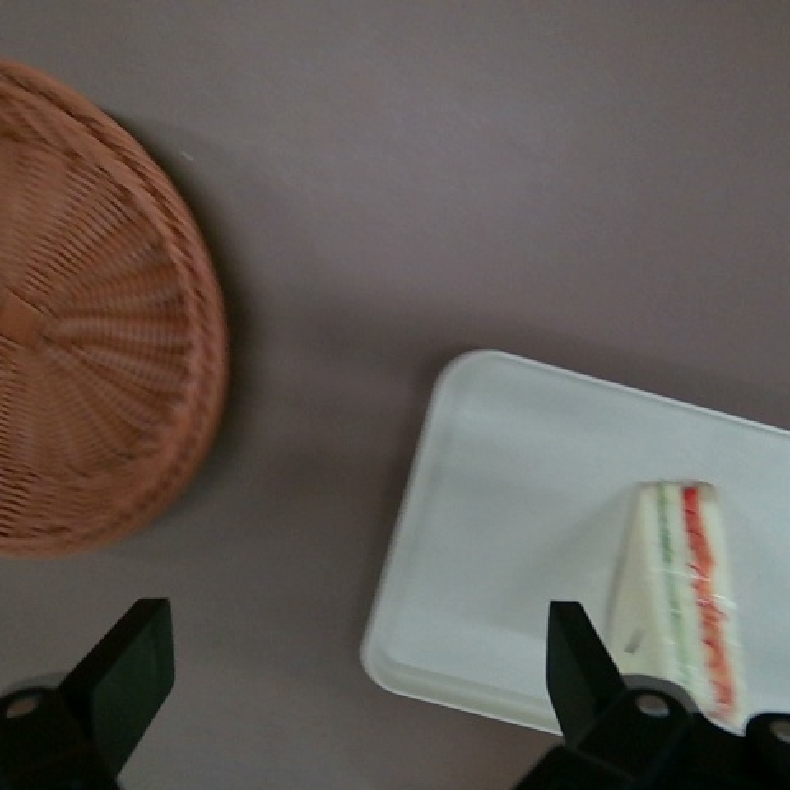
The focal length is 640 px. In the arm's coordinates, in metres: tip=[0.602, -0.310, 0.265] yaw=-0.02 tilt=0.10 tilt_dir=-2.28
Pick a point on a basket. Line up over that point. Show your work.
Basket: at (55, 346)
Where the gripper would land: (417, 387)
Gap right in the image ≈ -0.234 m
Gap up in the image ≈ 0.029 m
Image right, in the arm's axes = (cos(yaw), sin(yaw)) = (cos(-0.02), sin(-0.02)) = (1.000, -0.020)
Image up, in the arm's axes = (-sin(yaw), cos(yaw)) = (0.020, 1.000)
Move = gap right * image right + gap up * image up = -0.234 * (1.000, -0.020) + 0.029 * (0.020, 1.000) = (-0.233, 0.034) m
Target = tip + move = (0.602, -0.310) + (-0.233, 0.034) = (0.369, -0.276) m
Length of the move = sqrt((-0.233)^2 + 0.034^2) = 0.235 m
Lined up before the move (within 0.02 m)? 0.235 >= 0.02, so no
